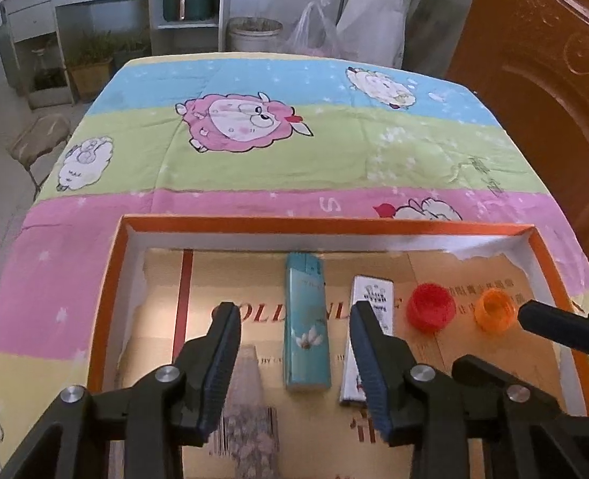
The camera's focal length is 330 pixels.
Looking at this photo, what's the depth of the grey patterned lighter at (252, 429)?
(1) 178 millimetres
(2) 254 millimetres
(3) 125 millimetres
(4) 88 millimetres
3

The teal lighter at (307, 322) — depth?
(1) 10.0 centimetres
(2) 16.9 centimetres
2

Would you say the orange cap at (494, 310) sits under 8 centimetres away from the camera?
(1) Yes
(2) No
2

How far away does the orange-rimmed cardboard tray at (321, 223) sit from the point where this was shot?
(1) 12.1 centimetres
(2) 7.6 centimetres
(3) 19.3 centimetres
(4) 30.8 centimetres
3

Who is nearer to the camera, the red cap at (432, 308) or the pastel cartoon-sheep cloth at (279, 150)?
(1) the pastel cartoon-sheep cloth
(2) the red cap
2

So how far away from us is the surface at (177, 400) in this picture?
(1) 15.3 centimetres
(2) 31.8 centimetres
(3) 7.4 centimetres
3

